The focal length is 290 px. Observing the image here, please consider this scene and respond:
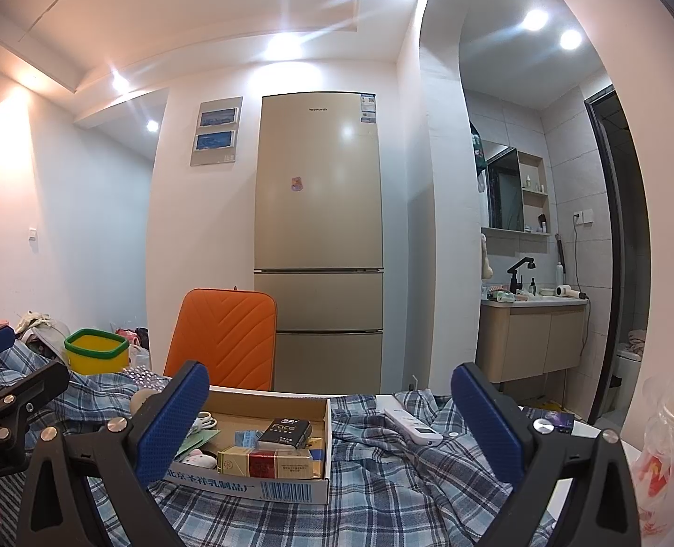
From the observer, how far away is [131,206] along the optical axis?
9.007ft

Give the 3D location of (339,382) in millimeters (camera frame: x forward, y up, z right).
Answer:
(1145, -456, 11)

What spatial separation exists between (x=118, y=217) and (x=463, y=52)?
3612 mm

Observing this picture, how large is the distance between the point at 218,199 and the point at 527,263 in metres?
2.027

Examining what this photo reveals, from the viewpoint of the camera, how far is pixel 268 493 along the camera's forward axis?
216mm

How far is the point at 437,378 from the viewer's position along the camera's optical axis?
1.237 m

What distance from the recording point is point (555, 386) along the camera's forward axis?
1547mm

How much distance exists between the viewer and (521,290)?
5.287 ft

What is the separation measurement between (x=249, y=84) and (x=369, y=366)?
75.95 inches

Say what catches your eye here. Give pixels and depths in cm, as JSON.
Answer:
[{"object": "white remote control", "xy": [414, 429], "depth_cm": 32.4}]

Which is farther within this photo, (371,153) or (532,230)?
(532,230)

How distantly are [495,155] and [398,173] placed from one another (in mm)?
730

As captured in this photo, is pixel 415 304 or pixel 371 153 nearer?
pixel 371 153

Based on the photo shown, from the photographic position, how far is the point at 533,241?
1.671 metres

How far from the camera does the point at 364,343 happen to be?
1.145 m

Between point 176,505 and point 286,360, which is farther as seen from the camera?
point 286,360

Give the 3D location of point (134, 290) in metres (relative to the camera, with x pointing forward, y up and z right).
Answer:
(2.875, -0.198, -2.463)

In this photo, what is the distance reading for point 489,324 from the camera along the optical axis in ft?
4.199
